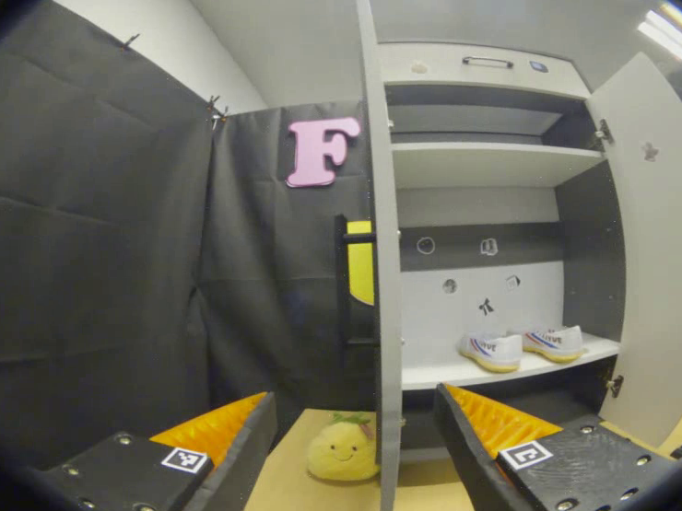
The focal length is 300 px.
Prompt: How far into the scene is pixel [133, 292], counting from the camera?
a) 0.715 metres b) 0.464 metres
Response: a

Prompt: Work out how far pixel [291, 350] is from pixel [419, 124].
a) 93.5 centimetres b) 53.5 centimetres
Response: a

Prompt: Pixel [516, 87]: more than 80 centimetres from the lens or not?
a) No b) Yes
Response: a

